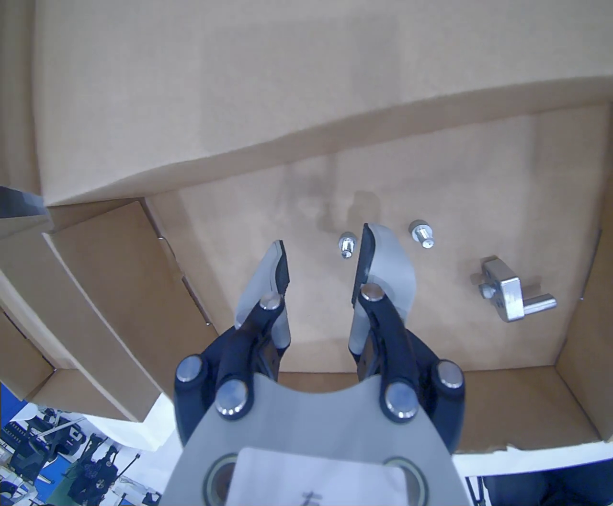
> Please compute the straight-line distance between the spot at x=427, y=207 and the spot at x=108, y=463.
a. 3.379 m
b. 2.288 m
a.
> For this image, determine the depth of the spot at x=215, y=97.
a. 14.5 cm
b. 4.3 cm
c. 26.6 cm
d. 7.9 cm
d.
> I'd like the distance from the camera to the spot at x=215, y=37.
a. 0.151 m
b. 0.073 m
b.
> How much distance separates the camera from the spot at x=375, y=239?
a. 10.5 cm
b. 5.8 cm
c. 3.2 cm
a.
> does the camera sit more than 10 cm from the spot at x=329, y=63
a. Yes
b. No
b.
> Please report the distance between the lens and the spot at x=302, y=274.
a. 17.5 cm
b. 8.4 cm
a.
